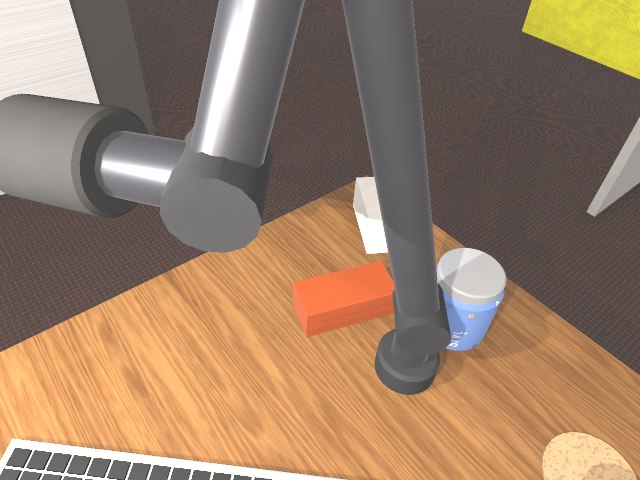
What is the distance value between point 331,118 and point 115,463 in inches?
76.23

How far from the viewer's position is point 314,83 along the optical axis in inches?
96.59

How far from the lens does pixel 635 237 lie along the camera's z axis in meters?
1.75

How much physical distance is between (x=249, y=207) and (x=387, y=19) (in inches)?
5.17

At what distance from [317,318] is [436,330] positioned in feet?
0.50

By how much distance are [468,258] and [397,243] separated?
0.18 m

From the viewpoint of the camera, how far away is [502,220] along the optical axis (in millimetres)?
1787

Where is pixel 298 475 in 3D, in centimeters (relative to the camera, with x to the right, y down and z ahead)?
(-2.0, 22.0, 46.3)

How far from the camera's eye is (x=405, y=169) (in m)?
0.35

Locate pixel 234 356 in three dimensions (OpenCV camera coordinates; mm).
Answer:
(-98, 133, 566)

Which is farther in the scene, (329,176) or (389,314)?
(329,176)

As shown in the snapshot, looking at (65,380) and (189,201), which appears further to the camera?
(65,380)

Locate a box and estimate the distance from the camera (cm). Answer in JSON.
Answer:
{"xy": [343, 298], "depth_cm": 57.8}

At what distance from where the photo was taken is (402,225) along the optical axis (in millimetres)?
384

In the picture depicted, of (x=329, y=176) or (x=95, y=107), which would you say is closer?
(x=95, y=107)

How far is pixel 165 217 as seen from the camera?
25.6 cm

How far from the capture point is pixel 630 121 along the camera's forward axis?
7.641 feet

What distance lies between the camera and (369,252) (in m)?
0.69
